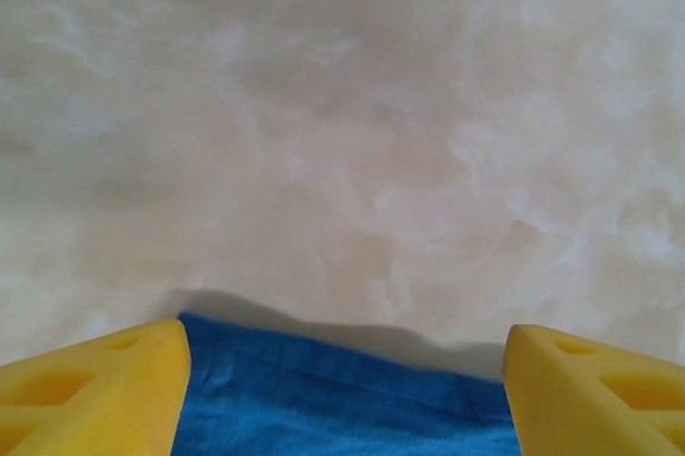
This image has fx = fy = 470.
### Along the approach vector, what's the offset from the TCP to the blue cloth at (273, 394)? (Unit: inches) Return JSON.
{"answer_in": 0.6}

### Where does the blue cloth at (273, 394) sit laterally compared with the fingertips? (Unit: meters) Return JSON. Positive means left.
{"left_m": 0.019}

